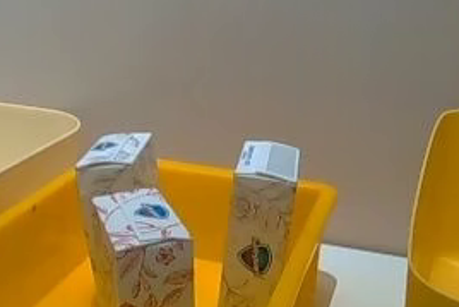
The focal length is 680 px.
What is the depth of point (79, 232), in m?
0.477
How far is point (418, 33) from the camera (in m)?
0.460
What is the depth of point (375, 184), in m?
0.509
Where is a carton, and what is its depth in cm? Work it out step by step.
Pixel: (266, 175)
Edges: (228, 230), (286, 238)
Apparent size = √((286 - 228)² + (238 - 230)²) = 59 px
Physical size ≈ 3.3 cm
Depth = focal length × physical size / apparent size = 680 × 3.3 / 59 = 38.0 cm
